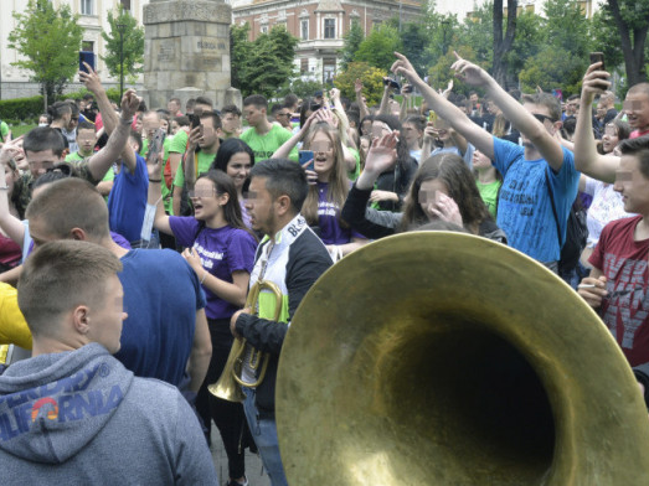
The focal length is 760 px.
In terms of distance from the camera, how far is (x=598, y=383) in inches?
68.2

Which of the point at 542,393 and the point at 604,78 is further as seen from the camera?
the point at 604,78

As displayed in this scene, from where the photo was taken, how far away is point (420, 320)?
2.17 meters

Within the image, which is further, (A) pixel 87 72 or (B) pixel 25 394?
(A) pixel 87 72

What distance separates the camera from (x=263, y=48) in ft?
149

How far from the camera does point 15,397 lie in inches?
65.8

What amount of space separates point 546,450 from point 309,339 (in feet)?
2.47

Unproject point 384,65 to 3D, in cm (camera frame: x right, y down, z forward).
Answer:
(459, -1379, 5892)

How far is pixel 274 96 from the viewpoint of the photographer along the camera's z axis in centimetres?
4734

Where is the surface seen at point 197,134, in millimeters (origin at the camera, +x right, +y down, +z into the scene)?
(-1041, -893, 6176)

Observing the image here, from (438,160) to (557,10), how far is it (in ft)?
195

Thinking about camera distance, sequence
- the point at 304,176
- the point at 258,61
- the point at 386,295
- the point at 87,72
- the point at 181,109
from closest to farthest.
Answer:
the point at 386,295, the point at 304,176, the point at 87,72, the point at 181,109, the point at 258,61

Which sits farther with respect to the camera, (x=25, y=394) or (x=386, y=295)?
(x=386, y=295)

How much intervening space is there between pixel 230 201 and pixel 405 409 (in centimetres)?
225

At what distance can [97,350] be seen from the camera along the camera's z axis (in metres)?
1.79

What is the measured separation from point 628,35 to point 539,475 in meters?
34.4

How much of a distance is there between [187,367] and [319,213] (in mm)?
1662

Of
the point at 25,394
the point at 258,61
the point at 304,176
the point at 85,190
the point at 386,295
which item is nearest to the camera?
the point at 25,394

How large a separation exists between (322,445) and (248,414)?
1161 mm

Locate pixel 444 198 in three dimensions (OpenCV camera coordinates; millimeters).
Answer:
(512, -188, 3259)

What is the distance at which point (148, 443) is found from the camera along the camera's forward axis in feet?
5.80

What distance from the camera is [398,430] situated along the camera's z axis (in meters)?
2.30

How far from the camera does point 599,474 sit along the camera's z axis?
1.77 metres
